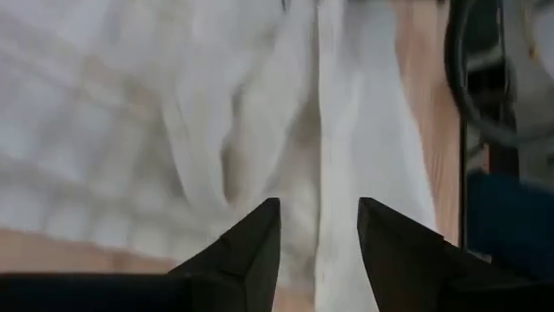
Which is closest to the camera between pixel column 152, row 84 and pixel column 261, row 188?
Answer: Of pixel column 152, row 84 and pixel column 261, row 188, the shallower in depth is pixel column 152, row 84.
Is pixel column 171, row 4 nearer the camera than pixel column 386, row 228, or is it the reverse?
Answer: Between pixel column 171, row 4 and pixel column 386, row 228, the lens is nearest to pixel column 386, row 228.
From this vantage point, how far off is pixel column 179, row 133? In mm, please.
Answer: Pixel column 179, row 133 lies at roughly 186 millimetres from the camera.
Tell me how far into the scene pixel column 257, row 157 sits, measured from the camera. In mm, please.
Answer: Pixel column 257, row 157 appears at a camera distance of 213 millimetres.
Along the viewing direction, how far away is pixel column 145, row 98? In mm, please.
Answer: The photo places pixel column 145, row 98 at a depth of 178 millimetres.
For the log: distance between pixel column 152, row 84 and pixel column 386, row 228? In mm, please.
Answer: The estimated distance from pixel column 386, row 228 to pixel column 152, row 84 is 154 millimetres.
